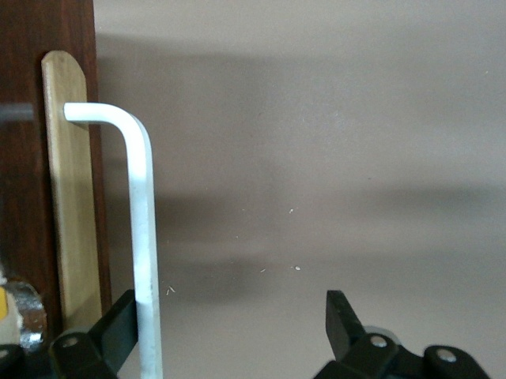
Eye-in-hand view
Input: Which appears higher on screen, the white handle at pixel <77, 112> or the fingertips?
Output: The white handle at pixel <77, 112>.
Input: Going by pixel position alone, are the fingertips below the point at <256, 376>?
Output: No.
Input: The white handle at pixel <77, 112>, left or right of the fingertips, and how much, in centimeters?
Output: Left by 6.7 cm.
